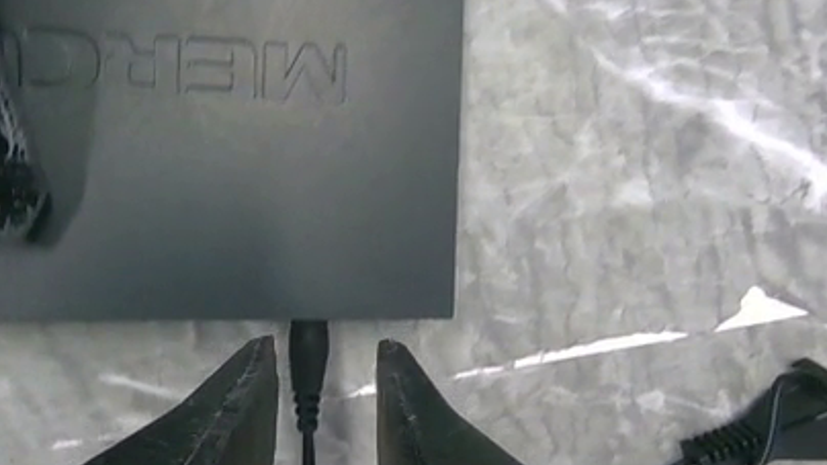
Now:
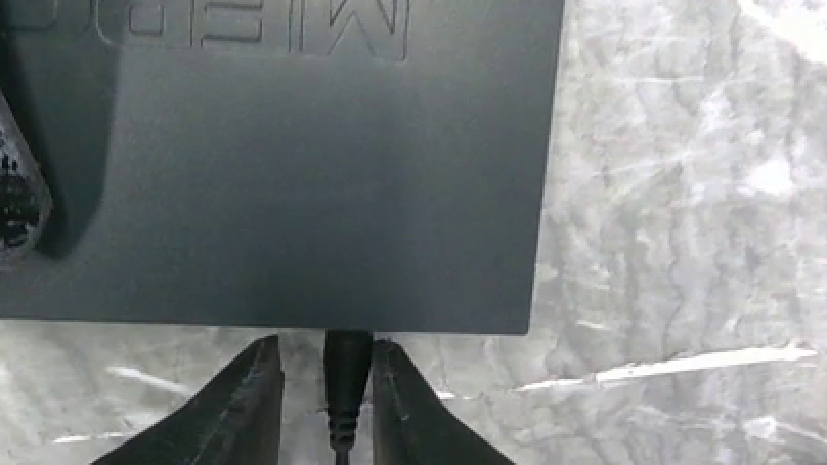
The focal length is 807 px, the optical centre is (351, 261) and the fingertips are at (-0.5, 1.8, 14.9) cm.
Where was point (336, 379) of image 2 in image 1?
[301, 367]
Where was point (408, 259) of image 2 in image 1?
[354, 258]
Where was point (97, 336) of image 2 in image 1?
[89, 348]
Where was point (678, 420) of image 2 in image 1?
[585, 398]
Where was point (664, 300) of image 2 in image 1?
[562, 295]
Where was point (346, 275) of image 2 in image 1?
[304, 273]
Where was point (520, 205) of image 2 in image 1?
[442, 214]
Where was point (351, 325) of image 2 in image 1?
[310, 315]
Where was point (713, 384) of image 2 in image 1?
[609, 365]
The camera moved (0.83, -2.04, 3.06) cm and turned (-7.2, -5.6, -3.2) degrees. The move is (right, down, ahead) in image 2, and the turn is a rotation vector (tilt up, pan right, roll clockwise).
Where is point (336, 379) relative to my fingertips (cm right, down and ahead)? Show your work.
Same point in image 1: (301, 367)
Lens distortion: small
With the camera's turn undone = (301, 367) rotated by (7.2, 5.6, 3.2) degrees = (377, 264)
Disparity in y = 264 - 379 = -115 px
Pixels from centre = 264 - 261 = 3 px
Depth = (focal length · move down - pixels from centre · move ahead) / disparity = (807 · (-2.04) - 3 · 3.06) / (-115) = (-1646.28 - 9.18) / (-115) = -1655.46 / (-115) = 14.4 cm
Right of the camera = (x - centre x) · depth / focal length = (336 - 351) · 14.4 / 807 = -0.3 cm
Down from the camera = (y - centre y) · depth / focal length = (379 - 261) · 14.4 / 807 = 2.1 cm
From the fingertips = (right, down, depth) - fingertips = (-0.3, 2.1, 14.4) - (-0.5, 1.8, 14.9) = (0.2, 0.3, -0.5) cm
If I closed now, would that point be between the fingertips? yes
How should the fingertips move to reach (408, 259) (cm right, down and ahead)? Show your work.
Same point in image 1: (354, 258)
Lens distortion: small
With the camera's turn undone = (354, 258) rotated by (7.2, 5.6, 3.2) degrees = (437, 158)
Disparity in y = 158 - 259 = -101 px
Pixels from centre = 158 - 261 = -103 px
Depth = (focal length · move down - pixels from centre · move ahead) / disparity = (807 · (-2.04) - (-103) · 3.06) / (-101) = (-1646.28 - (-315.18)) / (-101) = -1331.1 / (-101) = 13.2 cm
Right of the camera = (x - centre x) · depth / focal length = (408 - 351) · 13.2 / 807 = 0.9 cm
Down from the camera = (y - centre y) · depth / focal length = (259 - 261) · 13.2 / 807 = 0.0 cm
From the fingertips = (right, down, depth) - fingertips = (0.9, 0.0, 13.2) - (-0.5, 1.8, 14.9) = (1.4, -1.8, -1.7) cm
If I closed now, would that point be between the fingertips? no
